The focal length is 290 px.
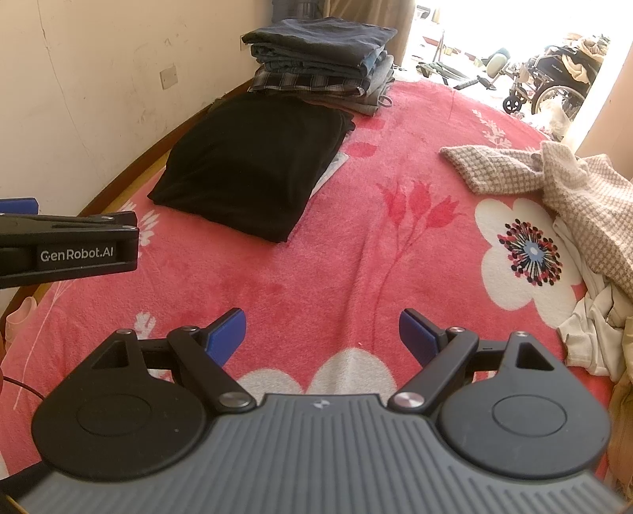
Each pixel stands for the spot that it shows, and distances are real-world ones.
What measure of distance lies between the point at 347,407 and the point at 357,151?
440mm

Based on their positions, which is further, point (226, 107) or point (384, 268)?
point (226, 107)

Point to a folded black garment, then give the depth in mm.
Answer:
(253, 166), 347 mm

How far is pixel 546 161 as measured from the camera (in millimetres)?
396

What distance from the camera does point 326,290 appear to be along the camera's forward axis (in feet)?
1.01

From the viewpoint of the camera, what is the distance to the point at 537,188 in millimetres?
423

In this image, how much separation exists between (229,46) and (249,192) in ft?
4.32

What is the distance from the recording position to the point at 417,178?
435 millimetres

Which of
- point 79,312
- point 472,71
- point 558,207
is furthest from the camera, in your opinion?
point 472,71

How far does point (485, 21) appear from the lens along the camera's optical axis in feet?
5.28

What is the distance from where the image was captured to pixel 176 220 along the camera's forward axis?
0.34 m

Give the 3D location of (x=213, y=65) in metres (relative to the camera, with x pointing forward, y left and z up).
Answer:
(1.166, 0.523, 0.883)

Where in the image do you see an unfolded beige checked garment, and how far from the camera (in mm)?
[554, 182], 381 mm

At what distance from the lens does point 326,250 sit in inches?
13.22

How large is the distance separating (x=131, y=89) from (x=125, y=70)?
0.09 m

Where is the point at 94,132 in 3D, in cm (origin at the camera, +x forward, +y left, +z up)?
(75.9, 81.0, 41.2)

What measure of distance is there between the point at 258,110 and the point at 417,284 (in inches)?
13.64

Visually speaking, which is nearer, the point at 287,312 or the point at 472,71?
the point at 287,312

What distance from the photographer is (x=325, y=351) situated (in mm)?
271

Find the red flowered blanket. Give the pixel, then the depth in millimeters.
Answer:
[317, 257], 330 millimeters
